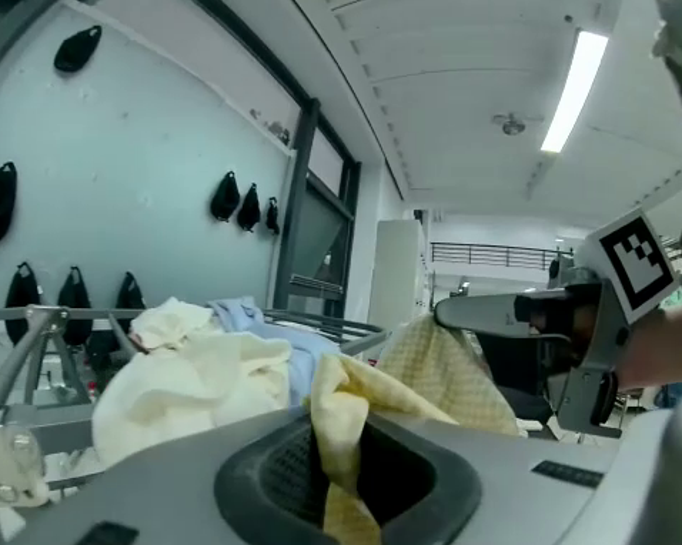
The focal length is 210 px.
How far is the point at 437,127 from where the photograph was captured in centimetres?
199.3

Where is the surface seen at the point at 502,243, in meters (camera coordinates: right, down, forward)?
(5.218, -1.042, 6.088)

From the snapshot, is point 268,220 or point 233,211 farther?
point 268,220

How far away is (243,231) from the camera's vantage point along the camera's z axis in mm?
1170

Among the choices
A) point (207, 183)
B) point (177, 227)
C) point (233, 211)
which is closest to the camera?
point (177, 227)

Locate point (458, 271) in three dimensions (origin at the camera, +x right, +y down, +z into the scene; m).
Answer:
(4.017, -0.078, 6.895)

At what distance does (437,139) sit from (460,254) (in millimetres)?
5822

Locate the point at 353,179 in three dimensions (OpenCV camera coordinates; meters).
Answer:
(0.138, -1.066, 2.381)

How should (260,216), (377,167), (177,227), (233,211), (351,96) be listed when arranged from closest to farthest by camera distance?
(177,227) → (233,211) → (260,216) → (351,96) → (377,167)

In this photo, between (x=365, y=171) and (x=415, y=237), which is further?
(x=365, y=171)

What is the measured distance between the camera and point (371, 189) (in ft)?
7.471

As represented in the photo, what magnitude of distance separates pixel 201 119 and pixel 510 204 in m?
3.632

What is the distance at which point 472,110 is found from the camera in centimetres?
164.6

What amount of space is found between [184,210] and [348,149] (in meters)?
1.857

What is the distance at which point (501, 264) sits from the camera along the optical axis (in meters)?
6.065

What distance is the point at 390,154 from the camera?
240.6 centimetres

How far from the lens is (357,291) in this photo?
211.2 centimetres

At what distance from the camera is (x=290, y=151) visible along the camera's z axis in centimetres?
146.5

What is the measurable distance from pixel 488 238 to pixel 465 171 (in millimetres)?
5067

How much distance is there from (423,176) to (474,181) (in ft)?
2.434

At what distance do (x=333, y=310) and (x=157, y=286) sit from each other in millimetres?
1616

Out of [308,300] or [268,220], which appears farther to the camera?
[308,300]

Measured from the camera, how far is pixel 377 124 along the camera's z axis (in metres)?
1.972
